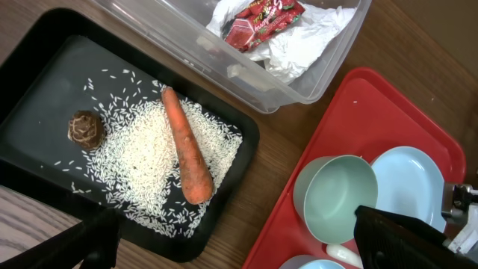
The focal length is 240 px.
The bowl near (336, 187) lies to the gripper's right.
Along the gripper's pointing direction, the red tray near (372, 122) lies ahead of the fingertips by thirty centimetres.
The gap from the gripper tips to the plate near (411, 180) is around forty-three centimetres.
